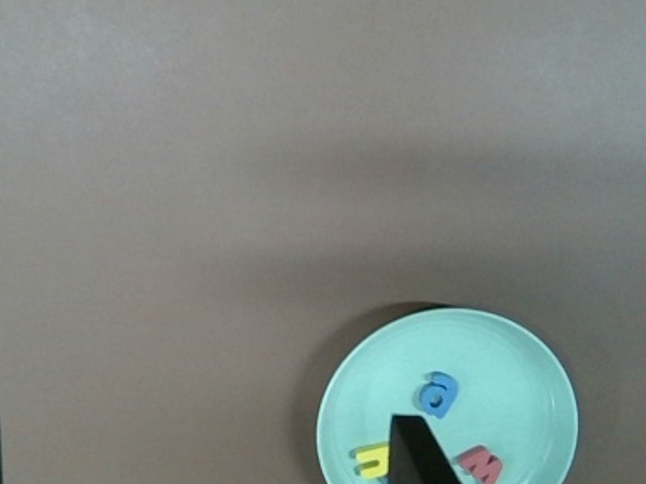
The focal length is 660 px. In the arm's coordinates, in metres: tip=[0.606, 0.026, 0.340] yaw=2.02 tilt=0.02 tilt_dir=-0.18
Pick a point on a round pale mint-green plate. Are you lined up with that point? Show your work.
Round pale mint-green plate: pixel (513, 408)
Where the gripper would land: (230, 231)
Error right in the image ≈ 0.223 m
Error up in the image ≈ -0.146 m
Image right, in the arm's axes = (cos(yaw), sin(yaw)) = (cos(2.02), sin(2.02)) = (-0.434, 0.901)
Image up, in the arm's axes = (-sin(yaw), cos(yaw)) = (-0.901, -0.434)
Move = error right × image right + error up × image up = 0.223 × (-0.434, 0.901) + (-0.146) × (-0.901, -0.434) = (0.035, 0.264) m
Goal = tip + move = (0.606, 0.026) + (0.035, 0.264) = (0.641, 0.290) m
Distance to move = √(0.035² + 0.264²) = 0.266 m
Lined up (within 0.02 m)? 0.266 ≥ 0.02, so no
